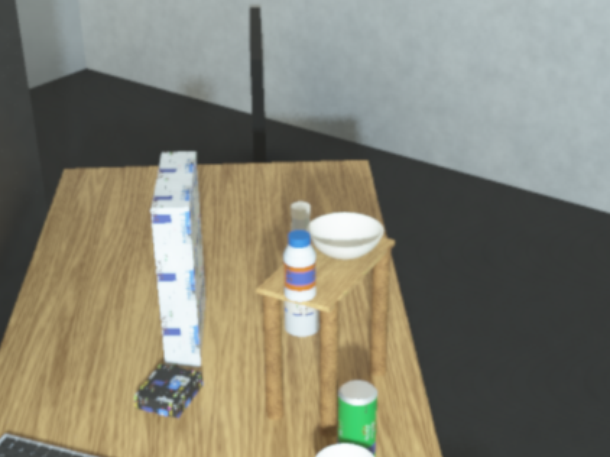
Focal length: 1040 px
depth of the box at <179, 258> about 5.2 ft
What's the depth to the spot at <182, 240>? about 5.2 ft
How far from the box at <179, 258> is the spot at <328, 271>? about 0.8 ft
